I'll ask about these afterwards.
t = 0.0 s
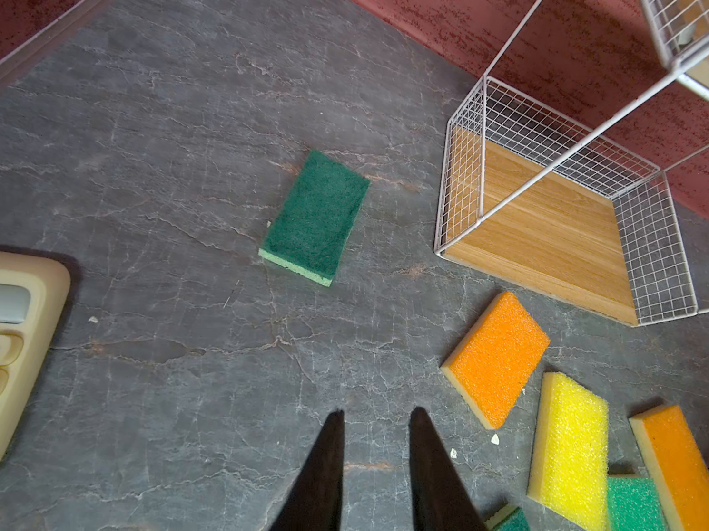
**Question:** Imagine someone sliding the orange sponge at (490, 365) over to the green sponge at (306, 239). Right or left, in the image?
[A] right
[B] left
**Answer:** [B]

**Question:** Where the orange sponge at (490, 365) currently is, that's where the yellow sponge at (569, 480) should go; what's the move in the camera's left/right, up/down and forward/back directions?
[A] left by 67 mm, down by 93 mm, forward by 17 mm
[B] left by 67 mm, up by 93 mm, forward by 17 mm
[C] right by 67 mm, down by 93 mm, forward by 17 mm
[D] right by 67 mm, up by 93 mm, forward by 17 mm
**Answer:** [B]

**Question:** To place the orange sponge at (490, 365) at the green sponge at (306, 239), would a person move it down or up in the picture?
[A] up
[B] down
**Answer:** [A]

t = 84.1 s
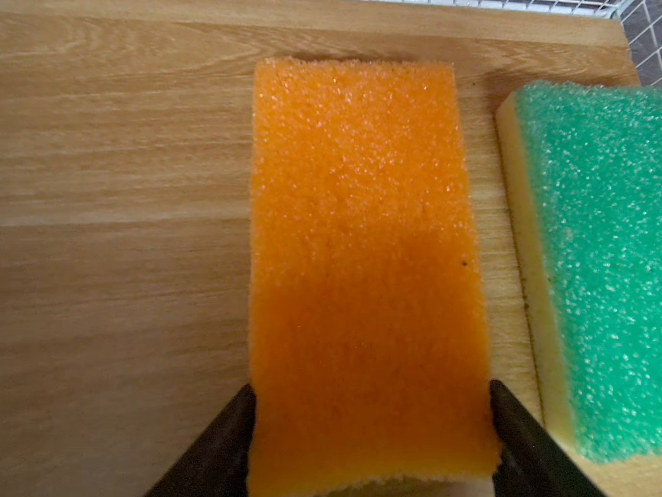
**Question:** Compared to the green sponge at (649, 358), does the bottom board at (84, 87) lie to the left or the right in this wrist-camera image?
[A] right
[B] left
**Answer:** [B]

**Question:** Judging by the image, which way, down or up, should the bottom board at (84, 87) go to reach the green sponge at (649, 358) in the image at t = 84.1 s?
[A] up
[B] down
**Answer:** [B]

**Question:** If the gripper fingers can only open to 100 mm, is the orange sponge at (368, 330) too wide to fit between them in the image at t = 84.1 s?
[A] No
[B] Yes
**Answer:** [A]

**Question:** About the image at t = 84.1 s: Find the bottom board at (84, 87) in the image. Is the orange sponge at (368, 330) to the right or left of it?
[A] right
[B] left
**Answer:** [A]

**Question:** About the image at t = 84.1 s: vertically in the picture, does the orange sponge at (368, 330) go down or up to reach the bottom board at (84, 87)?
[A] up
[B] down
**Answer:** [A]

